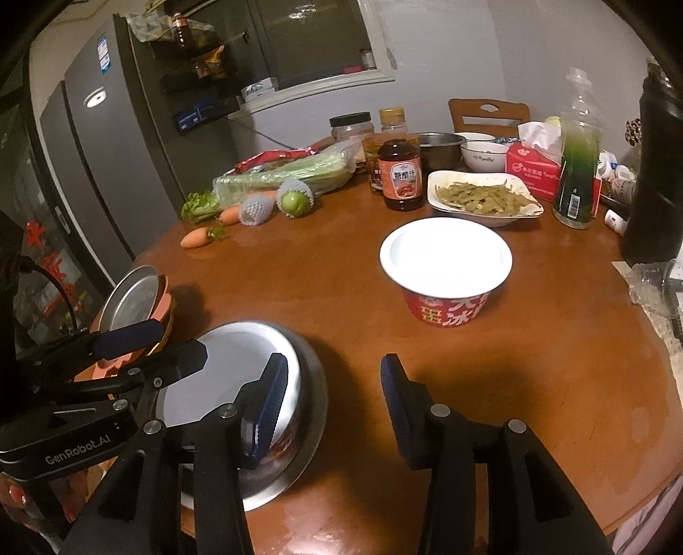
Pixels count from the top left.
### How far is point <187, 158> away from point <248, 132>?
(A) 189mm
(B) 769mm
(C) 481mm
(D) 301mm
C

### Work out how far point <248, 132> is from the camera's viewpoint.
(A) 1231mm
(B) 675mm
A

### Not the pixel distance, the real one: how far is point <191, 170> from point <360, 129>?
(A) 1582mm
(B) 858mm
B

### Point <132, 243>: more than 500mm from the lens or not?
(A) Yes
(B) No
A

### depth from camera for point <303, 475>
(A) 87mm
(B) 240mm
(C) 145mm
C

### Estimate depth: point <360, 129>.
(A) 815mm
(B) 486mm
(C) 1368mm
B

